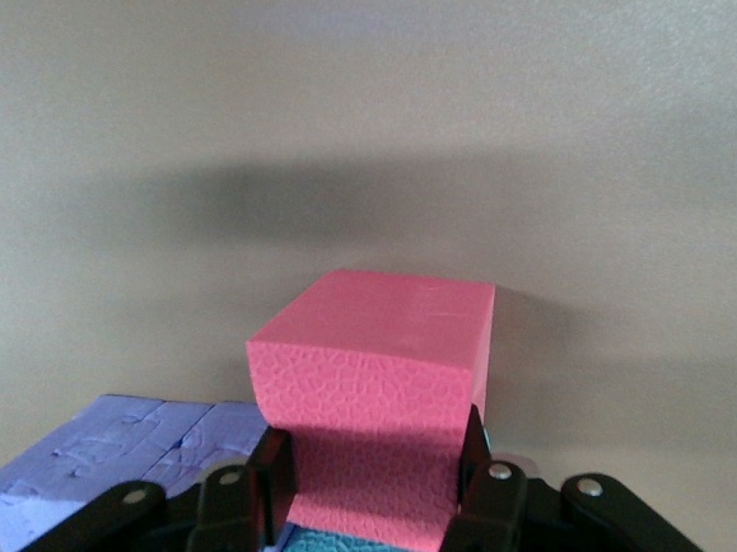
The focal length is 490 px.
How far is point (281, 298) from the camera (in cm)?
19.2
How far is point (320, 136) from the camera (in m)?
0.168
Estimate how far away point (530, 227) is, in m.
0.161
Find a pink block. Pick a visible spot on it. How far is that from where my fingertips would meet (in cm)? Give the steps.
Where the fingertips would meet: pixel (377, 428), depth ~ 16.4 cm
Pink block: pixel (369, 366), depth ~ 11.9 cm
Ahead = object depth - fingertip depth = 11.9 - 16.4 = -4.5 cm
Right of the fingertips ~ 0.1 cm
Down from the fingertips ~ -3.1 cm
Straight-line distance = sqrt(ahead**2 + right**2 + down**2) = sqrt((-4.5)**2 + 0.1**2 + (-3.1)**2) = 5.5 cm
